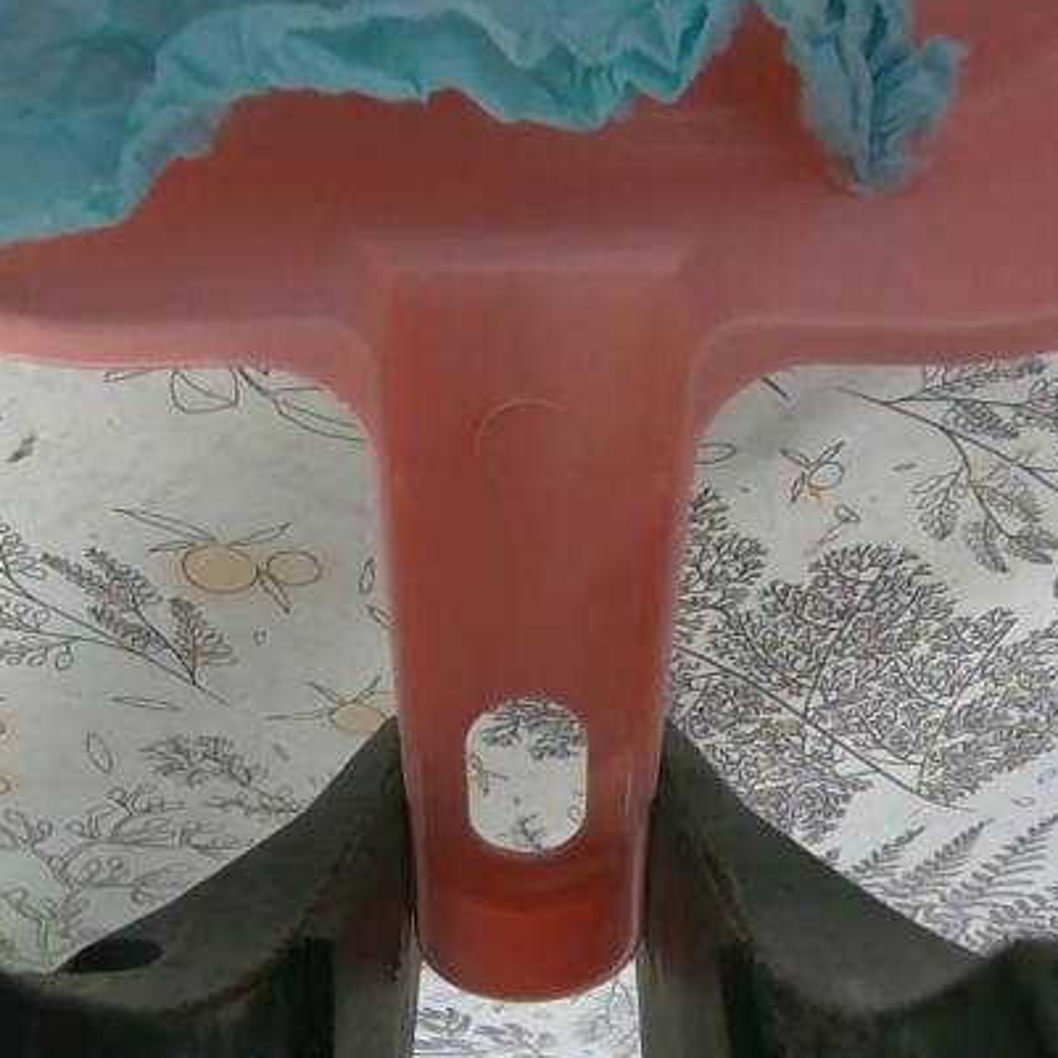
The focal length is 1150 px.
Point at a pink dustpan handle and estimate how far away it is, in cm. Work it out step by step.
Position in the image: (536, 436)
Edges: (391, 621), (671, 621)
Span in pixels = 671 - 391 = 280 px
Physical span: about 2.5 cm
Depth = focal length * physical span / span in pixels = 1150 * 2.5 / 280 = 10.3 cm
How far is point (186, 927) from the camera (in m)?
0.079
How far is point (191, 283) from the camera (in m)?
0.089
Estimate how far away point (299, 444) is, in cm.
15.5
